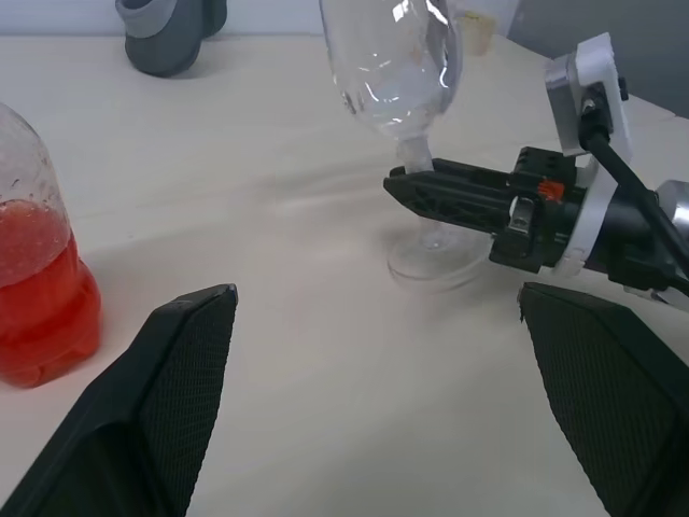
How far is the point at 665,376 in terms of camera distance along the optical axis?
0.062 meters

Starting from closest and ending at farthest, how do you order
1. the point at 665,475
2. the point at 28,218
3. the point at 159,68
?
1. the point at 665,475
2. the point at 28,218
3. the point at 159,68

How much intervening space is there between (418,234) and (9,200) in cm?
23.1

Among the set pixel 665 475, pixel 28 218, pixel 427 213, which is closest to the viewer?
pixel 665 475

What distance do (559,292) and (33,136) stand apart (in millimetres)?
186

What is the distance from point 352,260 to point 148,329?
8.19 inches

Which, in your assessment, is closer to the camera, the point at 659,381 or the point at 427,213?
the point at 659,381

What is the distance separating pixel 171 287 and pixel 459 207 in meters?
0.165

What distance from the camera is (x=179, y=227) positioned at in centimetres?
27.7

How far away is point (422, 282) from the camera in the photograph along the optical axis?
10.60 inches

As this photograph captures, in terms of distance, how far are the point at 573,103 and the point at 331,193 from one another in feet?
0.597

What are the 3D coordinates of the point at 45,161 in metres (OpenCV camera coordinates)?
(-0.115, -0.038, 0.161)

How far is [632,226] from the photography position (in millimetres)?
189

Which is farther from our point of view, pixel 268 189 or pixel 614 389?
pixel 268 189

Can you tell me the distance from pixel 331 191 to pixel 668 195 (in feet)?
0.693

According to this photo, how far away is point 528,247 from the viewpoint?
20.8 centimetres

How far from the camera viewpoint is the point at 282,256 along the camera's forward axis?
0.270m

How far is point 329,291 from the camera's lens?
0.836 feet

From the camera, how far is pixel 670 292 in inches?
7.52

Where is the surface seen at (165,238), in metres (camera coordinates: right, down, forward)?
(-0.114, -0.014, 0.267)

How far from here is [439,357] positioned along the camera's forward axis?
230 millimetres

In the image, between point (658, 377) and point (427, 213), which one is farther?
point (427, 213)

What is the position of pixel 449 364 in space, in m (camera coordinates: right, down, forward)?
(0.055, 0.056, 0.227)
